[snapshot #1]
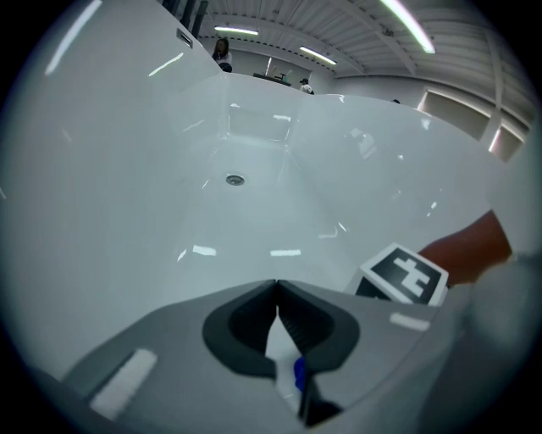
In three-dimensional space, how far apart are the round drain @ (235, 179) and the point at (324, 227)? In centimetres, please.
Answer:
38.5 centimeters
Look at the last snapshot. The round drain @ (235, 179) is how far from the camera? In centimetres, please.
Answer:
48.3 centimeters
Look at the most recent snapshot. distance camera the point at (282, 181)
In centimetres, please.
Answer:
56.4 centimeters
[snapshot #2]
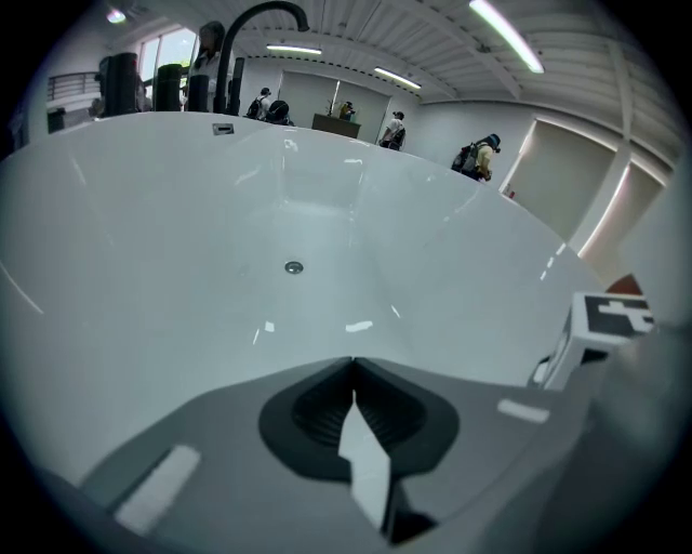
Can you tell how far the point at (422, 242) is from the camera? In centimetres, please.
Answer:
52.0 centimeters
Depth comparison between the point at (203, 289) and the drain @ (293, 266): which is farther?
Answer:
the drain @ (293, 266)
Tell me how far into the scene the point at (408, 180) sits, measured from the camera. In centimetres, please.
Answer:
62.0 centimeters
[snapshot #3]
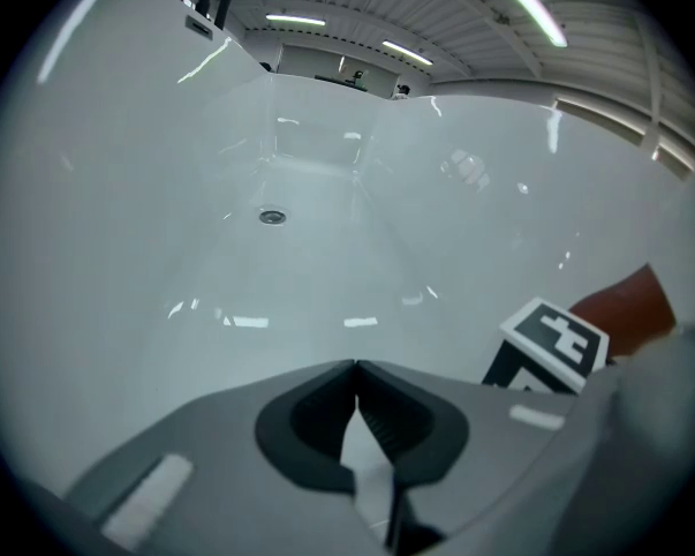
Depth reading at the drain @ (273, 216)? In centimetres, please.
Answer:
42.8 centimeters
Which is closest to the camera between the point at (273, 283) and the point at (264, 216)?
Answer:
the point at (273, 283)
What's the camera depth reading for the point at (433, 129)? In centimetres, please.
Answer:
40.7 centimeters
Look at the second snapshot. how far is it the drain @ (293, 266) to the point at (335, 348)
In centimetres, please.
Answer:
34.3 centimeters
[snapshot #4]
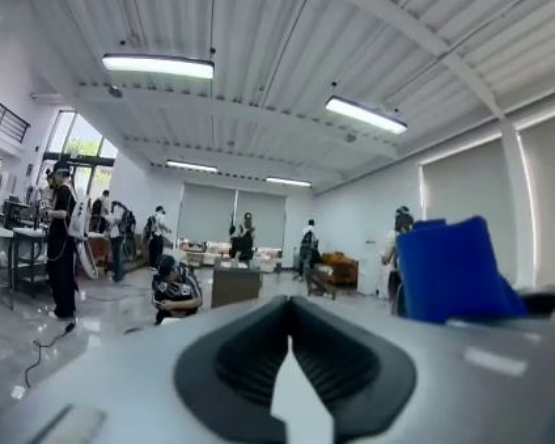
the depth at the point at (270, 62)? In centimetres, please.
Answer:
185.0 centimeters
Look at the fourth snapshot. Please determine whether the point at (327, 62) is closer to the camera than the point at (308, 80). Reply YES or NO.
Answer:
YES
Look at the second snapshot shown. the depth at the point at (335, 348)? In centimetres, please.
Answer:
43.7 centimeters
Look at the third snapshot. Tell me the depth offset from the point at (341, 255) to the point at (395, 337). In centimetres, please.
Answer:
-10.3 centimeters
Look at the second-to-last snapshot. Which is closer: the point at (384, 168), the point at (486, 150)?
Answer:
the point at (486, 150)
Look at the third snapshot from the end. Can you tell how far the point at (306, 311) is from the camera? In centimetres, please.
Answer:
49.4 centimeters
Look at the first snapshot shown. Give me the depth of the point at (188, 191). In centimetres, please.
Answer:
37.2 centimeters
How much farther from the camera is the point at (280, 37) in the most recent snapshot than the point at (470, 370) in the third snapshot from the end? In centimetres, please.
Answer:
118.8 centimeters
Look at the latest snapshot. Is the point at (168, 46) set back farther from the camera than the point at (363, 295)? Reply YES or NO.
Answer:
NO
